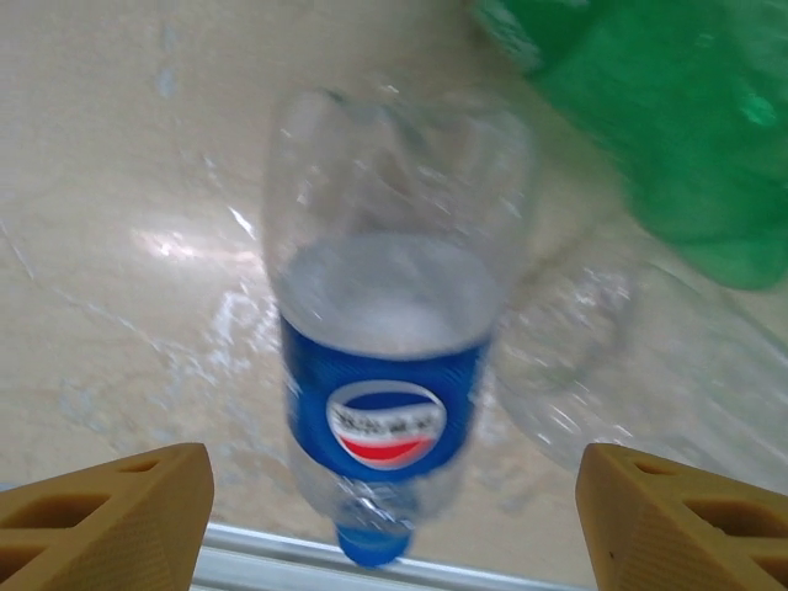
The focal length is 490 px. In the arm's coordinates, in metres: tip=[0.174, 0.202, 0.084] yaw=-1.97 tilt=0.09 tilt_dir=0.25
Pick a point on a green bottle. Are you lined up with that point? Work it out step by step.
Green bottle: at (677, 85)
Spot straight below the gripper: (398, 420)
Gap right in the image ≈ 0.049 m
Gap up in the image ≈ 0.069 m
Image right, in the arm's axes = (cos(yaw), sin(yaw)) = (cos(-1.97), sin(-1.97)) = (-0.389, -0.921)
Image up, in the arm's axes = (-sin(yaw), cos(yaw)) = (0.921, -0.389)
Move = gap right * image right + gap up * image up = 0.049 * (-0.389, -0.921) + 0.069 * (0.921, -0.389) = (0.044, -0.072) m
New position = tip + move = (0.174, 0.202) + (0.044, -0.072) = (0.218, 0.130) m
Length of the move = sqrt(0.044^2 + (-0.072)^2) = 0.084 m
Lined up (within 0.02 m)? 0.084 >= 0.02, so no
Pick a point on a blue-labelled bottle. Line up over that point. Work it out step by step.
Blue-labelled bottle: at (398, 200)
Spot straight below the gripper: (398, 420)
Gap right in the image ≈ -0.001 m
Gap up in the image ≈ 0.045 m
Image right, in the arm's axes = (cos(yaw), sin(yaw)) = (cos(-1.97), sin(-1.97)) = (-0.389, -0.921)
Image up, in the arm's axes = (-sin(yaw), cos(yaw)) = (0.921, -0.389)
Move = gap right * image right + gap up * image up = -0.001 * (-0.389, -0.921) + 0.045 * (0.921, -0.389) = (0.042, -0.017) m
New position = tip + move = (0.174, 0.202) + (0.042, -0.017) = (0.216, 0.185) m
Length of the move = sqrt(0.042^2 + (-0.017)^2) = 0.045 m
Already lined up (within 0.02 m)? 0.045 >= 0.02, so no
